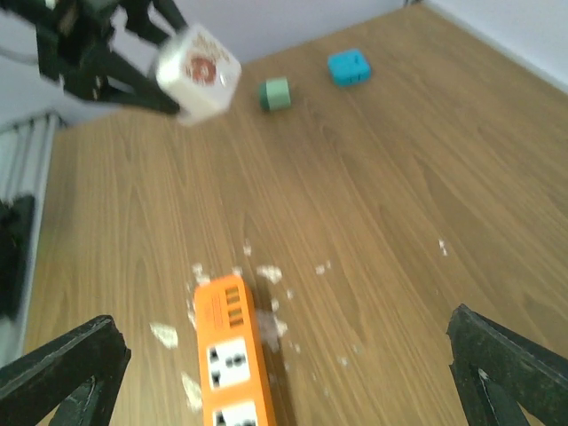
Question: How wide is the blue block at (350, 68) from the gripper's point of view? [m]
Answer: 0.057 m.

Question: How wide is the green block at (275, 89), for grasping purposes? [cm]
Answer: 4.4 cm.

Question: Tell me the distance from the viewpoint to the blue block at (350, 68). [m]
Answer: 0.523 m.

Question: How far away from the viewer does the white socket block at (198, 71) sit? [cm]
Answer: 27.3 cm.

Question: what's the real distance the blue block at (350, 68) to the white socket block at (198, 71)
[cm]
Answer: 31.9 cm.

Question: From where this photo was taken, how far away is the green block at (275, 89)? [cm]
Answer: 50.9 cm.

